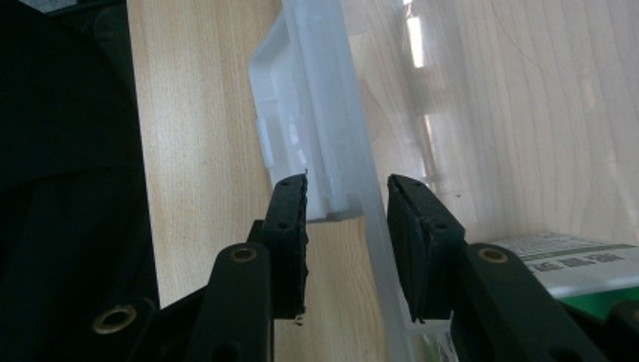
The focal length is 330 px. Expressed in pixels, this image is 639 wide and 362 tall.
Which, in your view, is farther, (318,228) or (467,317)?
(318,228)

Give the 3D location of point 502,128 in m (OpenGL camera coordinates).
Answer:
(0.096, 0.027, -0.170)

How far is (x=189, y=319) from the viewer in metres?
0.06

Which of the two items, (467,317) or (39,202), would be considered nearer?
(467,317)

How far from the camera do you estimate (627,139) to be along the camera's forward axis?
165 mm

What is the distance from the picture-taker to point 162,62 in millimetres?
189

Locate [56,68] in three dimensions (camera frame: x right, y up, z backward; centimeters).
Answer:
(-18.0, 7.7, -22.3)

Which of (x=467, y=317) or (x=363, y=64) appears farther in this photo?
(x=363, y=64)

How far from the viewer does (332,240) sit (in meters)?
0.17

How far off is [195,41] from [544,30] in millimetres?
191

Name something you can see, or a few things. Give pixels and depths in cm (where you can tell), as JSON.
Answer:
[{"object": "printed label", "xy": [573, 261]}, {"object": "table", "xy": [196, 113], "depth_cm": 18.5}, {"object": "white latch", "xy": [305, 113]}]

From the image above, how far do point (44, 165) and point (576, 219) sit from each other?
0.30 m

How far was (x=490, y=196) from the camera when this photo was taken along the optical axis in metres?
0.17

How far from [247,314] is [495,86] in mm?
173

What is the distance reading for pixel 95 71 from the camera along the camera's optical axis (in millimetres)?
248

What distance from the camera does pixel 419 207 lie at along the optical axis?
78 millimetres

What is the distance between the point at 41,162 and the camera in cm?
19.7

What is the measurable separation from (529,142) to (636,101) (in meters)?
0.06
